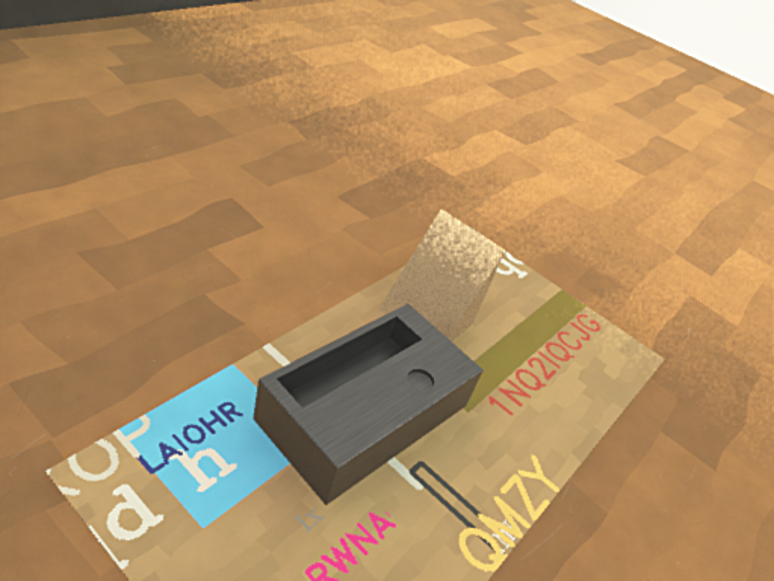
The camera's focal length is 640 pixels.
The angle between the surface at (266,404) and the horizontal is 90°.
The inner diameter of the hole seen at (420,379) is 17 mm.
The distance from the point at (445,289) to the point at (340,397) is 138 mm.
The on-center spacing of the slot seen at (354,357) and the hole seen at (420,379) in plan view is 44 mm.
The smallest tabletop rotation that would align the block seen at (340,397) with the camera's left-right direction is 43°.
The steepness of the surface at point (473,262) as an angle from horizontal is 57°.
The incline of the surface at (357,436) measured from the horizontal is 0°.
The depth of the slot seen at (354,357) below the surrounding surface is 21 mm.
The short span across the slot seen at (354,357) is 25 mm.
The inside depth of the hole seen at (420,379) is 3 mm.
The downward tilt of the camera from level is 40°.
